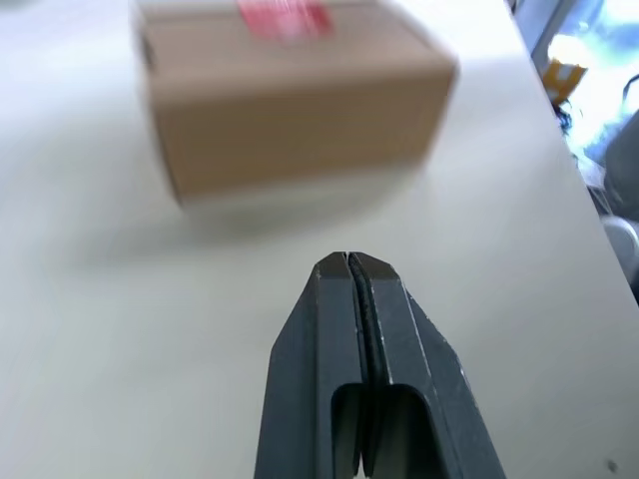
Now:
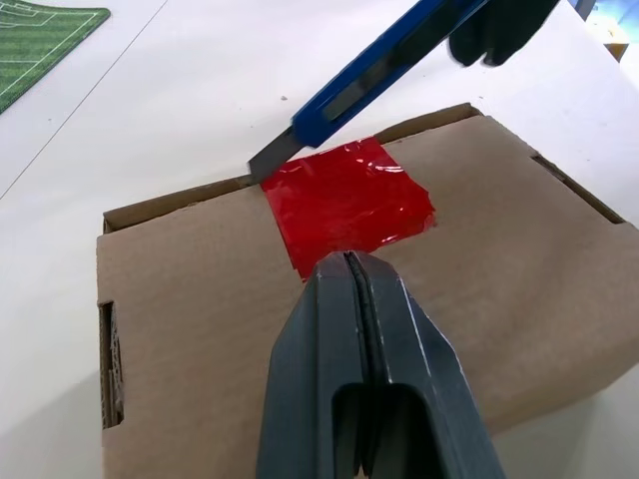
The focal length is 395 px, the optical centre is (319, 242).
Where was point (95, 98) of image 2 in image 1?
out of view
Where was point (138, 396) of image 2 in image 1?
[161, 73]
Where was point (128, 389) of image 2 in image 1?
[155, 71]
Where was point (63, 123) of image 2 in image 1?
out of view
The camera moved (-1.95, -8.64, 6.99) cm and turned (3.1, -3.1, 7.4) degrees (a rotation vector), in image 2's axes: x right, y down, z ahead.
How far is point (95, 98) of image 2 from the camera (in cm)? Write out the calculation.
Match in image 1: out of view, so can't triangulate
Estimated depth ≈ 29.9 cm
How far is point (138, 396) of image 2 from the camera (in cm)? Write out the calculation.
Match in image 1: (161, 73)
Lens distortion: small
Corrected for the turn = (161, 73) rotated by (-3.1, 3.1, -7.4) degrees = (170, 120)
Disparity in y = 120 - 396 = -276 px
Pixels from centre = 120 - 242 = -122 px
Depth = (focal length * move down - pixels from centre * move ahead) / disparity = (395 * (-8.64) - (-122) * 6.99) / (-276) = (-3412.8 - (-852.78)) / (-276) = -2560.02 / (-276) = 9.3 cm
